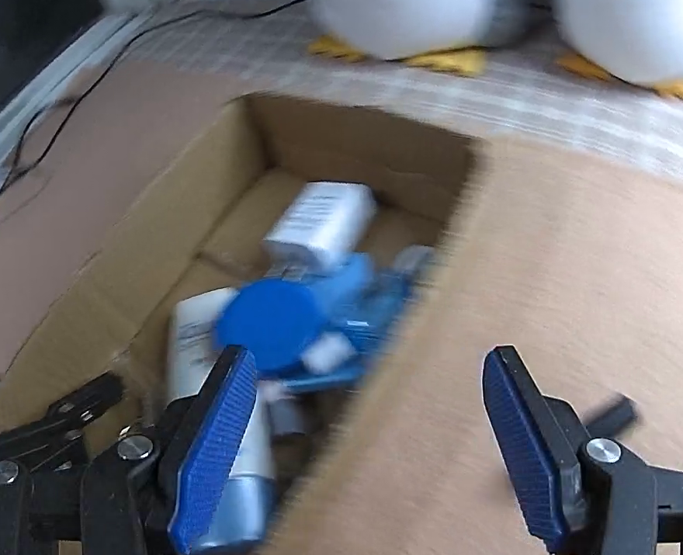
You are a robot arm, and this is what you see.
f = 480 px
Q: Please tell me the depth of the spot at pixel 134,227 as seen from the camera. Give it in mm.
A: 251 mm
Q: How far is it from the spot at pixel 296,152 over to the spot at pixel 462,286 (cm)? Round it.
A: 13 cm
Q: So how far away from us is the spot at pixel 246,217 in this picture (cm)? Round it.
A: 29 cm
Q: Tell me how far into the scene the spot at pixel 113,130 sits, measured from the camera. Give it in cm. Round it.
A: 41 cm
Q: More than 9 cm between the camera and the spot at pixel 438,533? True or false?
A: true
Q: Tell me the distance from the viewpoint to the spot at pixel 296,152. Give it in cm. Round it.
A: 29 cm
